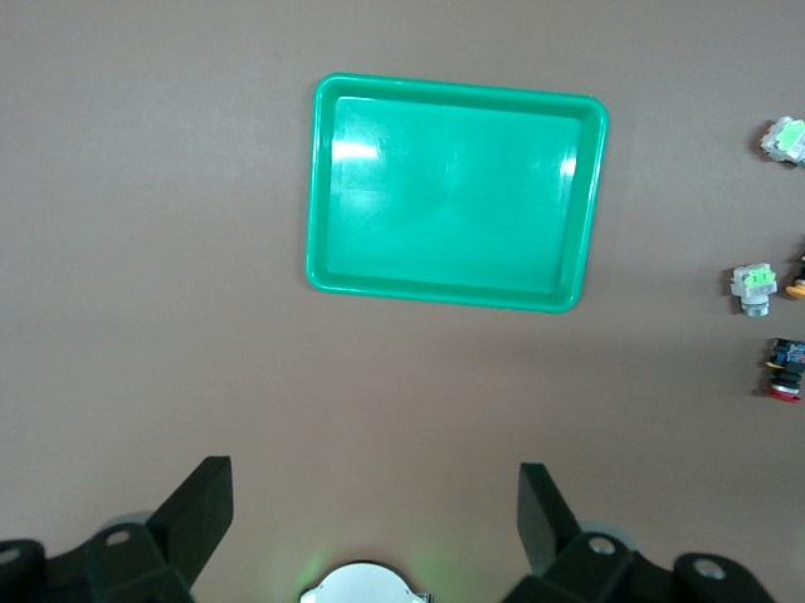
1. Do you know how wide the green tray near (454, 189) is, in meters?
I'd put it at 0.336 m.
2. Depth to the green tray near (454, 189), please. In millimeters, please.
It's roughly 596 mm from the lens.
